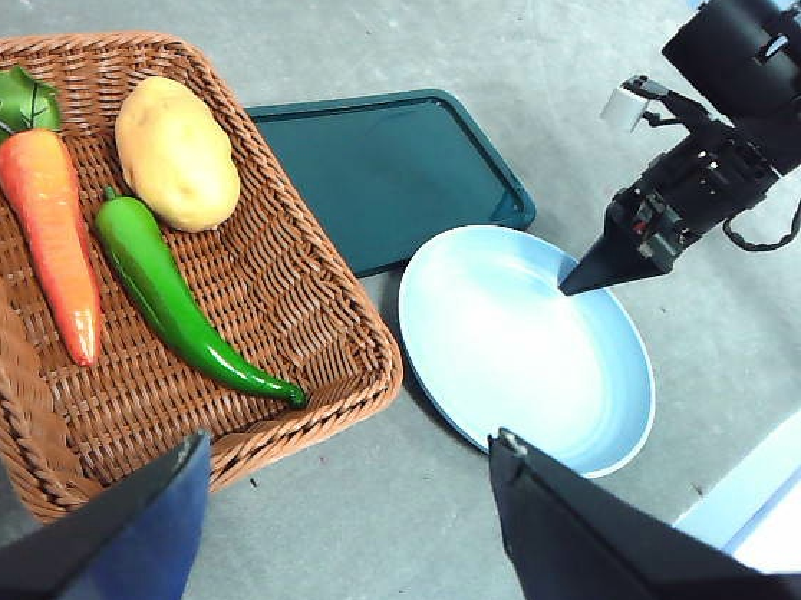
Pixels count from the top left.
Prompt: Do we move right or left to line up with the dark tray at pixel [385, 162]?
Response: Right.

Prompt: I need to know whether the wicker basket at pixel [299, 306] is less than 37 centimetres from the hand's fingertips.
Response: Yes.

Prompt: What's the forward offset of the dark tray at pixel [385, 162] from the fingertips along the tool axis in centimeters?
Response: 42.6 centimetres.

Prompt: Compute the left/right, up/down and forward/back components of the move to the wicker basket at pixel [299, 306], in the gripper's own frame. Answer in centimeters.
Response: 3.1 centimetres left, then 5.5 centimetres down, then 24.9 centimetres forward.

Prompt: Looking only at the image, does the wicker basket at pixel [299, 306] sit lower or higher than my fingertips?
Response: Higher.

